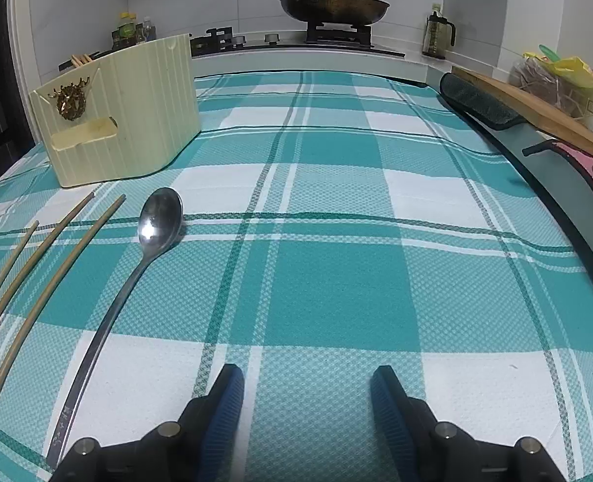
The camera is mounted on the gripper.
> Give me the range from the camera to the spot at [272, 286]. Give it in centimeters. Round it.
It's 15 centimeters away.
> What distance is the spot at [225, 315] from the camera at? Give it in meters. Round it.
About 0.14 meters.
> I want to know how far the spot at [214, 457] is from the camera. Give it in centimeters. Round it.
About 7 centimeters from the camera.
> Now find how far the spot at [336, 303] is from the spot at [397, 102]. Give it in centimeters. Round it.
About 41 centimeters, straight-line.
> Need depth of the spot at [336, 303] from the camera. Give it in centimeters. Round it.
14 centimeters from the camera.
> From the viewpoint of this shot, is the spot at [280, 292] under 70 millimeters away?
no
